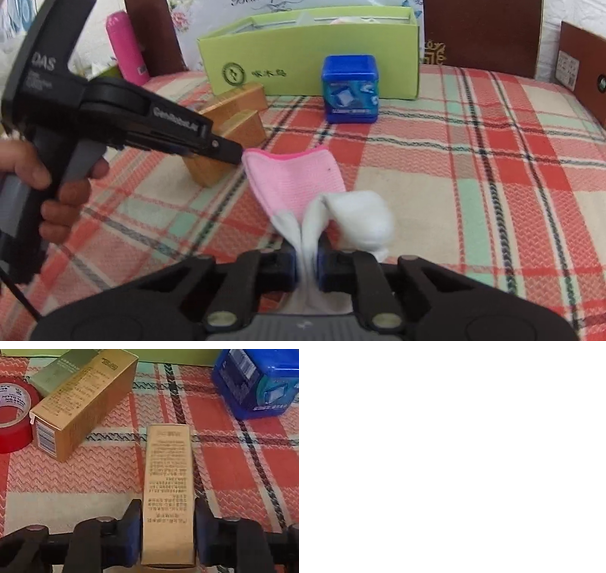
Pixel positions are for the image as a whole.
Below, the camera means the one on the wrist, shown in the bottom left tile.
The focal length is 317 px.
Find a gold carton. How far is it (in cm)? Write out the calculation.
Location: (169, 485)
Edges: (143, 495), (194, 496)
Span in the image = sqrt((194 - 143)^2 + (496 - 495)^2) = 51 px
Real span ≈ 2.2 cm
Distance from the camera = focal length * real span / span in the image = 317 * 2.2 / 51 = 13.7 cm
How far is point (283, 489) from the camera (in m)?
0.20
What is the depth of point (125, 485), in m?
0.18
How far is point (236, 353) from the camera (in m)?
0.22
